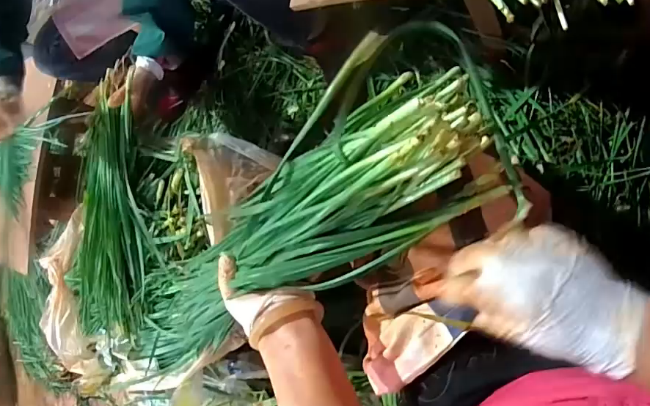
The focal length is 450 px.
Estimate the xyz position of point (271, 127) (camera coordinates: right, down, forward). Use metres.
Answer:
(-0.125, -0.177, 1.039)

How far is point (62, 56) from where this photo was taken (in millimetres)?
791

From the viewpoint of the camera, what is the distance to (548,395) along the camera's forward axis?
0.288 m

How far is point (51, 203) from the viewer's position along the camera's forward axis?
1576 millimetres

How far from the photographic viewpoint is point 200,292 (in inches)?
20.86

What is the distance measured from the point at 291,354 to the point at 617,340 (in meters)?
0.264

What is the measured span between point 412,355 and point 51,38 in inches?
35.72

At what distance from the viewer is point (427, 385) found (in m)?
0.393

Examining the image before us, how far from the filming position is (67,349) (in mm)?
748

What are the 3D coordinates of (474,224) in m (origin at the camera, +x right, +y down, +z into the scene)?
(0.135, 0.018, 0.391)

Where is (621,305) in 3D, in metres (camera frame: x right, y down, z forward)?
(0.199, 0.064, 0.249)

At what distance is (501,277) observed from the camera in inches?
11.26

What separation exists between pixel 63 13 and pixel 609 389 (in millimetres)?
1079

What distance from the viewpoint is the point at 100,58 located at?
84.7cm

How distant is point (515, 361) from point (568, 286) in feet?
0.469

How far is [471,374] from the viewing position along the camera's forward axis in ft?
1.221
